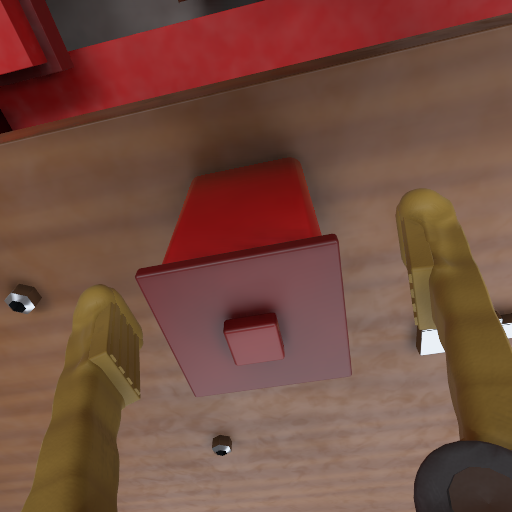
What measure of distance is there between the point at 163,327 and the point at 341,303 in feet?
0.31

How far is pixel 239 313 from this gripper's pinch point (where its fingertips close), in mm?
61

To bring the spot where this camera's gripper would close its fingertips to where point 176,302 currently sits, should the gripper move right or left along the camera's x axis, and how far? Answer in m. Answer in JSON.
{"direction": "left", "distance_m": 0.041}

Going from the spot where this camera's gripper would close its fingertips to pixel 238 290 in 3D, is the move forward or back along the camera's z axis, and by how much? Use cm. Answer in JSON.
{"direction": "forward", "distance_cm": 4.6}

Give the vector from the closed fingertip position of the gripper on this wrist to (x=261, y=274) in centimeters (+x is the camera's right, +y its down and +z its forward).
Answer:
(0.2, 0.4, 4.1)

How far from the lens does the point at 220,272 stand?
6.92 inches

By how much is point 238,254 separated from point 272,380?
0.09m

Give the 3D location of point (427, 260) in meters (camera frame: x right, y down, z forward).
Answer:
(0.044, 0.001, 0.093)

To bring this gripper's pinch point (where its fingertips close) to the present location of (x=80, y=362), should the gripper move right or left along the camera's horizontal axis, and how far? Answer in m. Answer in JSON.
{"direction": "left", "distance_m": 0.050}

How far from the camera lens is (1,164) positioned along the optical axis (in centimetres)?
28.8

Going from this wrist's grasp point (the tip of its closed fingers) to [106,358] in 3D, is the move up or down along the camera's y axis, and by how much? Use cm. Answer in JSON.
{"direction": "down", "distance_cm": 2.4}

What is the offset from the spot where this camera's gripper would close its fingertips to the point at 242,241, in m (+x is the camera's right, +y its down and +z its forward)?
(-0.008, -0.013, 0.057)

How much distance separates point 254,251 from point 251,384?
96 millimetres

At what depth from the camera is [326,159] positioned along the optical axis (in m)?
0.29

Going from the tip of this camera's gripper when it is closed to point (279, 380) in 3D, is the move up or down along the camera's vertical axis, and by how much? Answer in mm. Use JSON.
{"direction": "down", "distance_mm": 70}

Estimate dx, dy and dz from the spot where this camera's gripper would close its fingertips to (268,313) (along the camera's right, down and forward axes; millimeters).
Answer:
(6, 24, 53)

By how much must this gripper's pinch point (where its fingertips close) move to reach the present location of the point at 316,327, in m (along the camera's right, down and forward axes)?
(0.032, 0.033, 0.061)

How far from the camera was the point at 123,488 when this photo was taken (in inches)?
23.46

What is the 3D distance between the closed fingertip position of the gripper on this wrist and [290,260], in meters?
0.04

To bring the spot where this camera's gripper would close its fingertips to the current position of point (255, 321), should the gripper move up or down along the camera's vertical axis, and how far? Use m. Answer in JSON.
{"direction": "down", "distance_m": 0.028}
